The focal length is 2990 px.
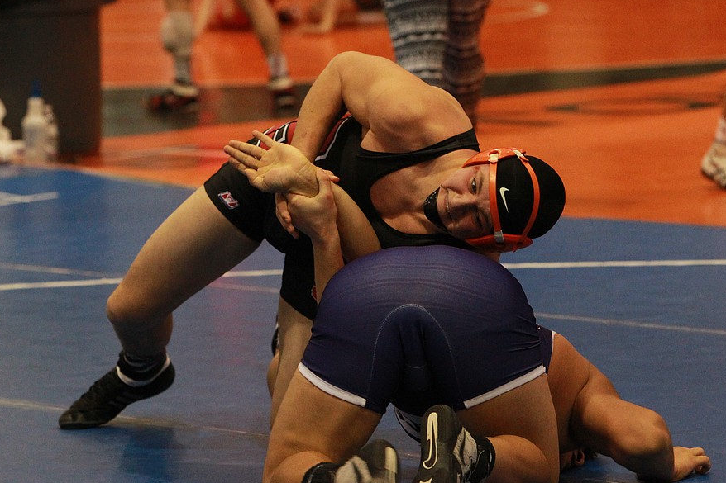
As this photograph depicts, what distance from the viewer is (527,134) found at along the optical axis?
51.9ft

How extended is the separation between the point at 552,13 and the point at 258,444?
22.2 metres

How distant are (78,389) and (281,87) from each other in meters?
9.91

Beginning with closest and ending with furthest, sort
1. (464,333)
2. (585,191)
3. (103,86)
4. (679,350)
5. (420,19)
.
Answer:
(464,333) → (679,350) → (420,19) → (585,191) → (103,86)

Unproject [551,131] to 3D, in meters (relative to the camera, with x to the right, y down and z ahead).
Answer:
(1.01, -0.59, 16.14)

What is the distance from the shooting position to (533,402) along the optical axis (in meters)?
5.88

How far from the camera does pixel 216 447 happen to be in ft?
22.6

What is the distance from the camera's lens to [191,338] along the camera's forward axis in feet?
28.7

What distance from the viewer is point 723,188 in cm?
1289

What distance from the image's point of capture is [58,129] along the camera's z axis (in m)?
15.3

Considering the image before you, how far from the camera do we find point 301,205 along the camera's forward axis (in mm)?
5985

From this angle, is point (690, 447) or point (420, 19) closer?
point (690, 447)

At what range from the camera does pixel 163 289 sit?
6.80 meters

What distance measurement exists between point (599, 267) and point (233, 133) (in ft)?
20.0

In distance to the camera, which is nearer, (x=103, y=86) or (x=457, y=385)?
(x=457, y=385)

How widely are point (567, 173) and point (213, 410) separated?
21.7 ft

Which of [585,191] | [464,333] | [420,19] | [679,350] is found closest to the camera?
[464,333]

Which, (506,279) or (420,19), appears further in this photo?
(420,19)

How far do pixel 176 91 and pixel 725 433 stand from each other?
37.8 ft

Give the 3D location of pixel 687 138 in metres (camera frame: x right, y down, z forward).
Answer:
(1.70, -0.54, 15.63)

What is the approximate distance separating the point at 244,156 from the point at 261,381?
1.67 m

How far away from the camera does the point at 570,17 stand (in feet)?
91.8

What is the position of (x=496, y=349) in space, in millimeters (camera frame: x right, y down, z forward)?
(258, 209, 5781)
